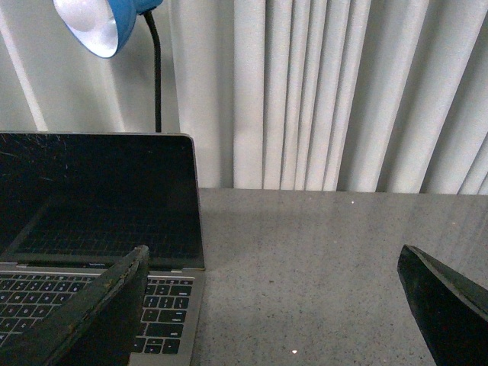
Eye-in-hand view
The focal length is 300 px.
Operator: Is the gripper going to be short of the blue desk lamp @ column 103, row 23 even after moving 0.1 meters in the direction it points? Reply YES or NO.
Robot: YES
Operator: In the gripper's frame, what is the left/right and up/down move toward the blue desk lamp @ column 103, row 23 (m)?
Robot: Move 0.175 meters left and 0.059 meters up.
